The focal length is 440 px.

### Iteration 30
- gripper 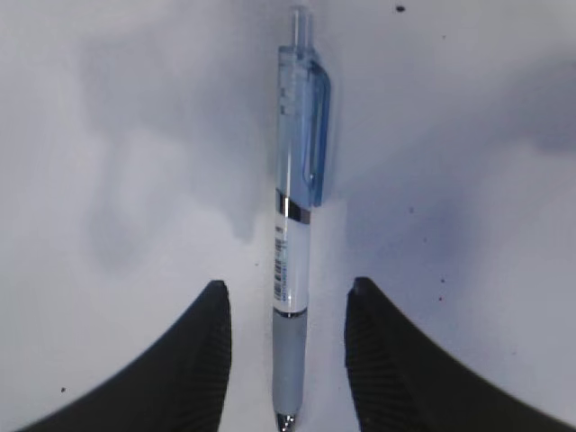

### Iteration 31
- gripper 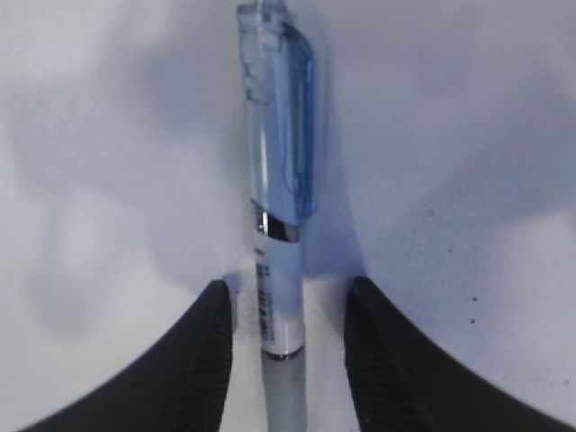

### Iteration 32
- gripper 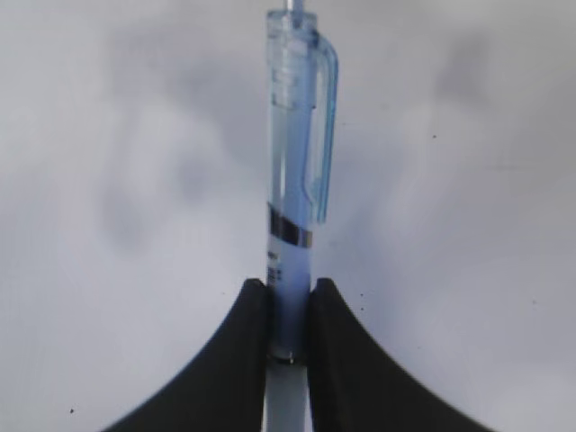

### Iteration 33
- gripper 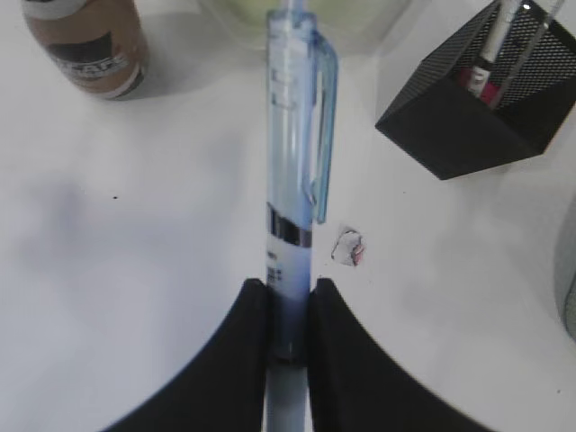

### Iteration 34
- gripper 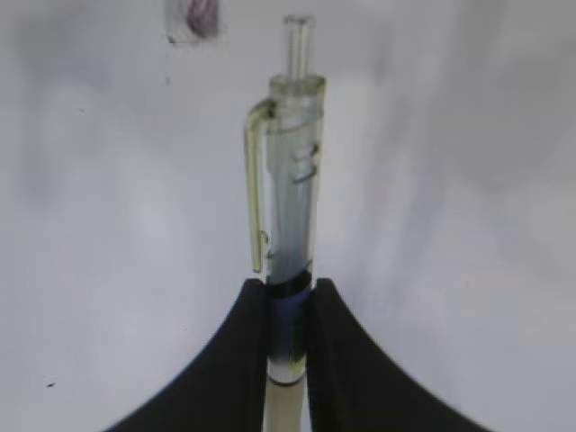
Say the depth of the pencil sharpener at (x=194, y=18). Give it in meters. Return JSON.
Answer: {"result_m": 0.18}
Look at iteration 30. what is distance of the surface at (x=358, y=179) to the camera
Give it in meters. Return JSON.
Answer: {"result_m": 0.14}
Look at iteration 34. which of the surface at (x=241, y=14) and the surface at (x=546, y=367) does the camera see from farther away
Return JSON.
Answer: {"result": "surface at (x=546, y=367)"}
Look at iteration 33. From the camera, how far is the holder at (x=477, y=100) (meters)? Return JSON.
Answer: {"result_m": 0.24}
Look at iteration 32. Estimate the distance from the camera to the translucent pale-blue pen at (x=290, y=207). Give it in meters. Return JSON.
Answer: {"result_m": 0.10}
